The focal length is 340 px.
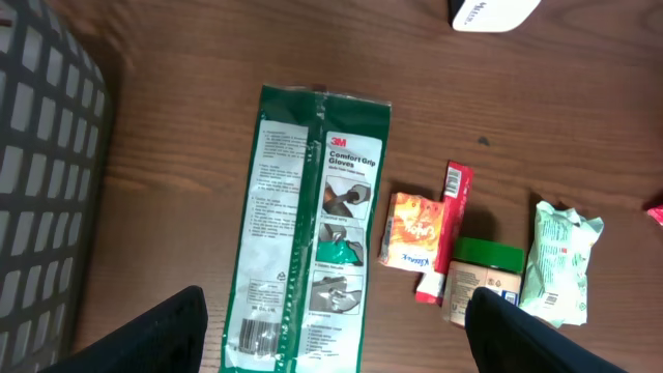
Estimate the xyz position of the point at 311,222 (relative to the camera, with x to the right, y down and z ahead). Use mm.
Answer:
(-22, 35, 334)

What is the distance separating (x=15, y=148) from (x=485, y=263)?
355mm

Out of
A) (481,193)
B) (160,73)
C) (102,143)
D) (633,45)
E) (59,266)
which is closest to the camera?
(59,266)

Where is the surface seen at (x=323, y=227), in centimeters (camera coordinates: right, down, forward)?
(-1.0, 4.0, 33.4)

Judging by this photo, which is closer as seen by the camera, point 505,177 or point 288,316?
point 288,316

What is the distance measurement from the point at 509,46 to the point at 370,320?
0.36 m

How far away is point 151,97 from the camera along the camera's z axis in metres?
0.34

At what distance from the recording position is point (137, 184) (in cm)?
32.7

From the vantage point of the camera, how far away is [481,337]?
87 millimetres

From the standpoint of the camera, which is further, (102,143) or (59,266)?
(102,143)

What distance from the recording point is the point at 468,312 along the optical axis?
0.10 metres

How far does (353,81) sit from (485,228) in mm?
222

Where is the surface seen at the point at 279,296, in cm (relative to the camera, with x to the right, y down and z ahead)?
(-5.3, 10.6, 32.4)

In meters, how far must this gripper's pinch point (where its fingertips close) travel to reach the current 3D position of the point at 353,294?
0.25

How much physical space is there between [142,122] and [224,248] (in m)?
0.15

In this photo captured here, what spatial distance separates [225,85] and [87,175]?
0.500 feet

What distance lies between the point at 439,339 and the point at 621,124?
14.02 inches

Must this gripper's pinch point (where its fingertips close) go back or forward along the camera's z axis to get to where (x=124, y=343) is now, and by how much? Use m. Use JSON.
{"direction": "back", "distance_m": 0.031}

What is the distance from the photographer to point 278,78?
0.36m

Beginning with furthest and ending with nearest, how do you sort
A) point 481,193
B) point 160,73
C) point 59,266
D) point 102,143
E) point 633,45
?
point 633,45, point 481,193, point 160,73, point 102,143, point 59,266

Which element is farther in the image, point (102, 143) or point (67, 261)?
point (102, 143)

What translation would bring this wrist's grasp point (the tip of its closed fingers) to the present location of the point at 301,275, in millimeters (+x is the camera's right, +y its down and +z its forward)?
(-30, 52, 233)

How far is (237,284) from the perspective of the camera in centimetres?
32.2

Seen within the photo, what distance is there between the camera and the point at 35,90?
0.20 m

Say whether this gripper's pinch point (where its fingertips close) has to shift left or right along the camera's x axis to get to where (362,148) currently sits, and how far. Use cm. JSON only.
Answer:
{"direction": "right", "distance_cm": 3.0}

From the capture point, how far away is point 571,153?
408mm

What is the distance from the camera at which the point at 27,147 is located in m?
0.20
